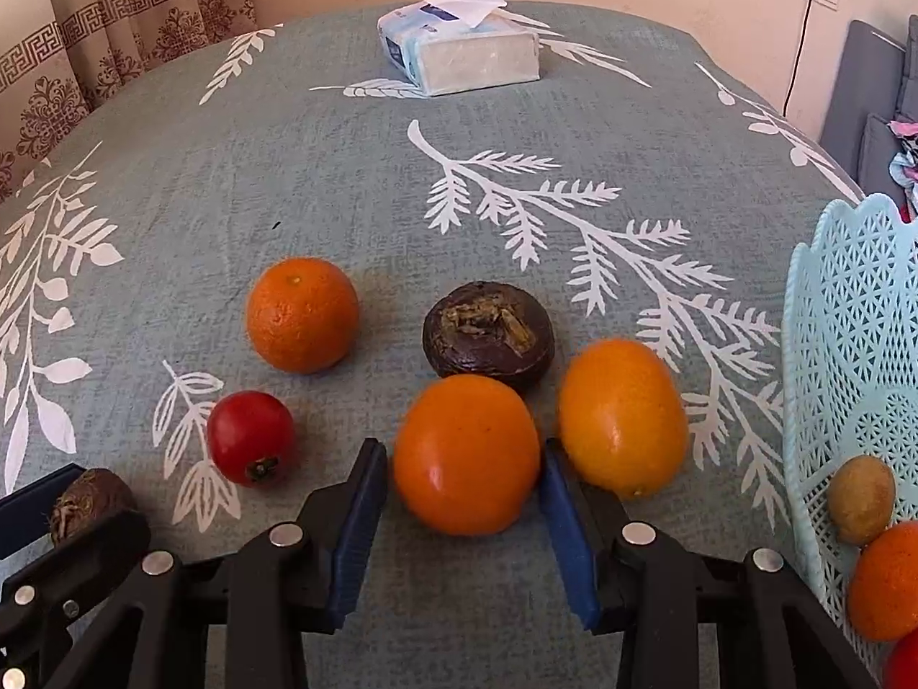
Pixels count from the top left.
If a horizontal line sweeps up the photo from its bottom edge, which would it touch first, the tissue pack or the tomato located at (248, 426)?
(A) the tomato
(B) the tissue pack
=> A
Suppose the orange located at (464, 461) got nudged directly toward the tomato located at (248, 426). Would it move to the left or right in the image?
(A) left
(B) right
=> A
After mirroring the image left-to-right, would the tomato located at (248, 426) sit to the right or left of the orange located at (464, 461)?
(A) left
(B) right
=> B
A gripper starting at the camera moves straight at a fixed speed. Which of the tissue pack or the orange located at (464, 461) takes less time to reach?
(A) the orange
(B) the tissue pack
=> A
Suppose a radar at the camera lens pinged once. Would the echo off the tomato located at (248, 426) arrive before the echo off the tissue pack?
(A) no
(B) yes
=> B
